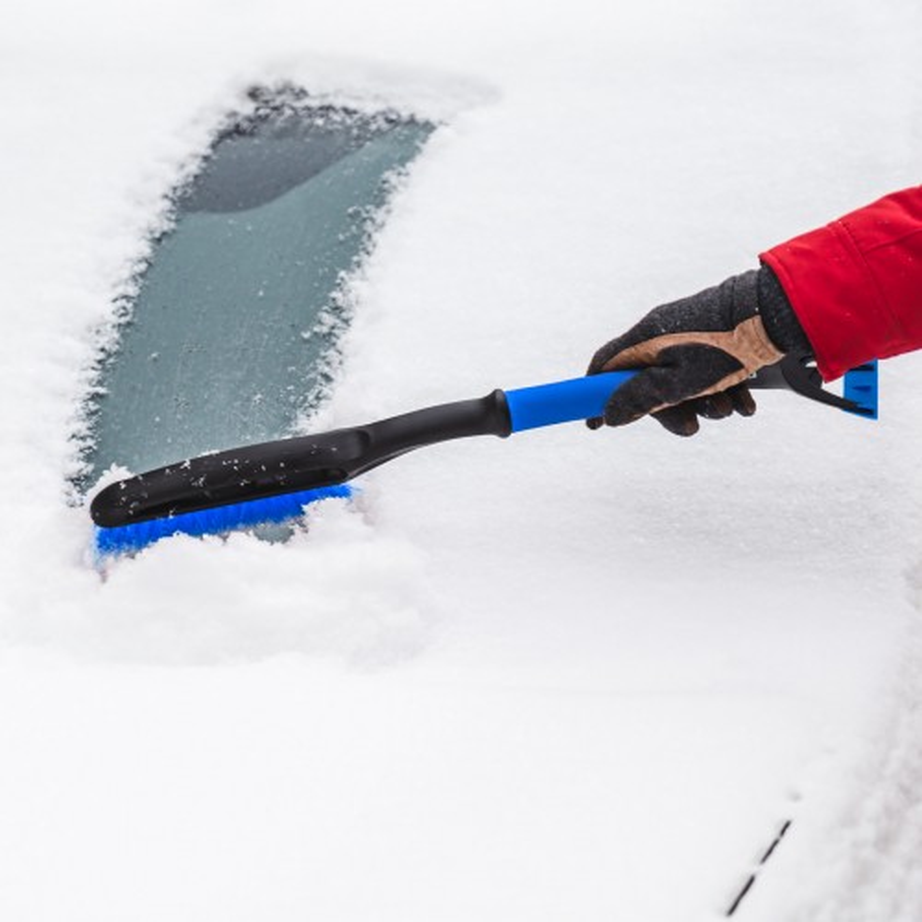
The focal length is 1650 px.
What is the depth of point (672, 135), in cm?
150.2
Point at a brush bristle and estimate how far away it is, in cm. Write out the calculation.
Position in the image: (212, 520)
Opposite edges: (96, 544), (351, 491)
Span in pixels = √((351 − 96)² + (544 − 491)²) = 260 px
Real span ≈ 19.9 cm
Depth = focal length × real span ÷ span in pixels = 1650 × 19.9 ÷ 260 = 126.3 cm
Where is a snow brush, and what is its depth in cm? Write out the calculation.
Position in the image: (367, 447)
Opposite edges: (91, 513), (871, 364)
Span in pixels = √((871 − 91)² + (513 − 364)²) = 794 px
Real span ≈ 59.4 cm
Depth = focal length × real span ÷ span in pixels = 1650 × 59.4 ÷ 794 = 123.4 cm
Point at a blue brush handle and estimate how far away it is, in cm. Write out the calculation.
Position in the image: (563, 401)
Opposite edges: (509, 415), (635, 373)
Span in pixels = √((635 − 509)² + (415 − 373)²) = 133 px
Real span ≈ 9.8 cm
Depth = focal length × real span ÷ span in pixels = 1650 × 9.8 ÷ 133 = 121.6 cm
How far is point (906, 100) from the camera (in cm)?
152.2
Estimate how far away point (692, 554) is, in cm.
123.7
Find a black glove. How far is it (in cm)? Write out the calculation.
Position in the image: (701, 353)
Opposite edges: (589, 421), (790, 305)
Span in pixels = √((790 − 589)² + (421 − 305)²) = 232 px
Real span ≈ 17.0 cm
Depth = focal length × real span ÷ span in pixels = 1650 × 17.0 ÷ 232 = 120.9 cm
